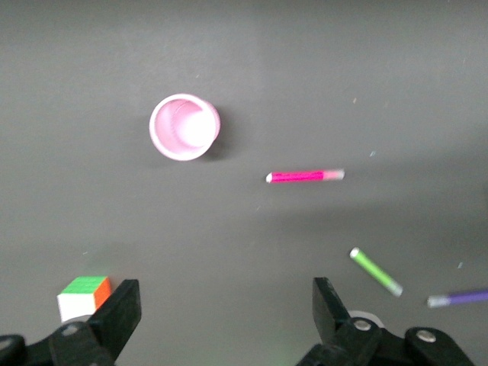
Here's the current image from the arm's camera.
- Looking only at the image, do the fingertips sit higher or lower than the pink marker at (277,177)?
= lower
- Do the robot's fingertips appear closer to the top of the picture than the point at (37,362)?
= yes
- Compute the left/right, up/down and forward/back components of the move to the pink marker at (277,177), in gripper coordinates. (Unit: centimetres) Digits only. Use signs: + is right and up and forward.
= (6.3, 4.7, 35.8)
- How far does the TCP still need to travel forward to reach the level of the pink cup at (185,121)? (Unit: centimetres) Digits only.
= 35.0
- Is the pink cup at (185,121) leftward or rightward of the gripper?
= left
